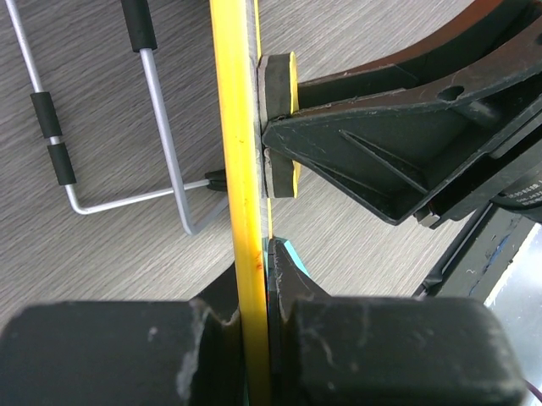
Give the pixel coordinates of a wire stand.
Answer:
(166,144)

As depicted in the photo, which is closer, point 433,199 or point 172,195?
point 433,199

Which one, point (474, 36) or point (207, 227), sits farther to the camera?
point (207, 227)

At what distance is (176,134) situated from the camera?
0.830ft

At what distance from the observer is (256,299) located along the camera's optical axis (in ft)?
0.263

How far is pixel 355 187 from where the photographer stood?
0.169 metres

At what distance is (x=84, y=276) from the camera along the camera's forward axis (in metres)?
0.231

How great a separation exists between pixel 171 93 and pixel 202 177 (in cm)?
6.7

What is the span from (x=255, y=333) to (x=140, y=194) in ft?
0.636

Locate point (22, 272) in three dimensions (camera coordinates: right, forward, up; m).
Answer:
(-0.161, 0.212, -0.044)

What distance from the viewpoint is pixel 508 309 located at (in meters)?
0.583

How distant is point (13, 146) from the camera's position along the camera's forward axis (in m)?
0.202

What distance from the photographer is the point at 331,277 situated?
35.5cm

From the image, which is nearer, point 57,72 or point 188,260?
point 57,72

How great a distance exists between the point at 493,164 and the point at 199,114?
200mm

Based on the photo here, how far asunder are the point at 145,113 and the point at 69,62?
5.4 cm

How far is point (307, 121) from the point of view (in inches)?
5.89

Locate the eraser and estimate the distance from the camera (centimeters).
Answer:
[278,85], 15.2 centimeters

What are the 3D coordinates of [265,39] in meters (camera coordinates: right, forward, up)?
(-0.005, 0.283, 0.142)
